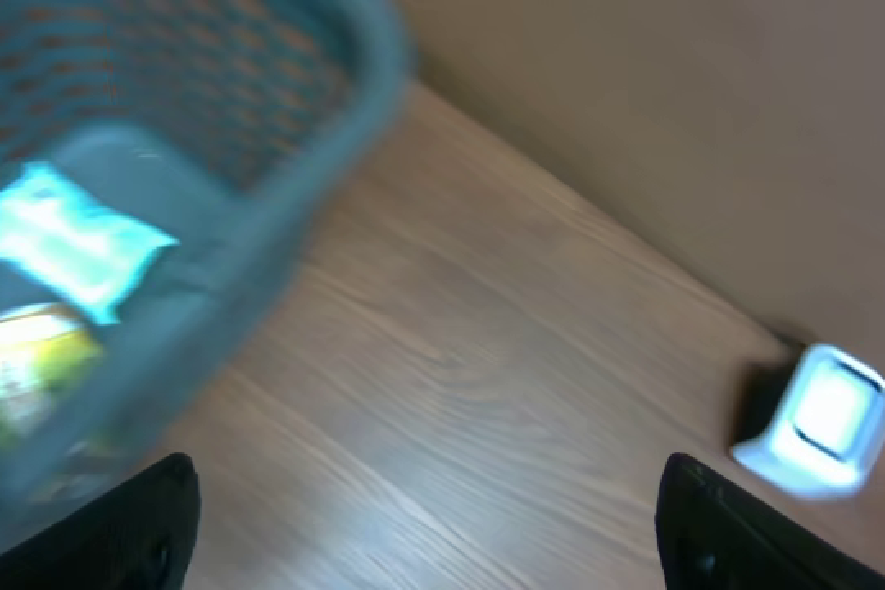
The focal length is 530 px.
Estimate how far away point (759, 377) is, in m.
0.575
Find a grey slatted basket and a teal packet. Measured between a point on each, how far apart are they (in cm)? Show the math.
Grey slatted basket: pixel (205, 105), depth ≈ 39.0 cm
Teal packet: pixel (81, 246), depth ≈ 40.8 cm
Difference across the image ≈ 14.6 cm
Depth difference = 40.8 - 39.0 = 1.8 cm
Distance = √(difference across the image² + depth difference²) = √(14.6² + 1.8²) = 14.7 cm
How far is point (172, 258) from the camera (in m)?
0.441
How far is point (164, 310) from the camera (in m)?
0.190
